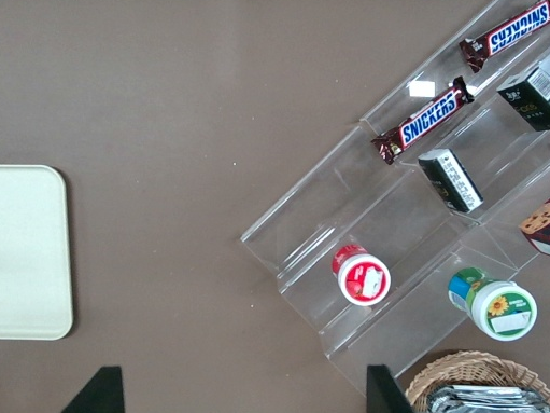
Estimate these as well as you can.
Operator: I'd like the distance from the camera to pixel (x=427, y=55). Tell me briefly.
Robot: 57.3 centimetres from the camera.
Operator: What distance separates pixel (x=505, y=236) from the camera? Answer in a sentence.
Robot: The camera is 51.1 centimetres from pixel (x=505, y=236).
Operator: For this image, determine the depth of pixel (x=206, y=108). Answer in a sentence.
Robot: I'd say 58.5 centimetres.
Operator: Estimate the distance between the camera and pixel (x=295, y=305). Answer in a sentence.
Robot: It's roughly 60.0 centimetres from the lens.
Operator: From the camera, how far is pixel (x=474, y=111)? Answer in a sentence.
Robot: I'd say 56.8 centimetres.
Operator: Can you tell how far pixel (x=340, y=248) is from the camera? Answer in a sentence.
Robot: I'd estimate 54.0 centimetres.
Operator: Find the distance between pixel (x=320, y=36) and the camera. Answer in a sentence.
Robot: That's 57.4 centimetres.
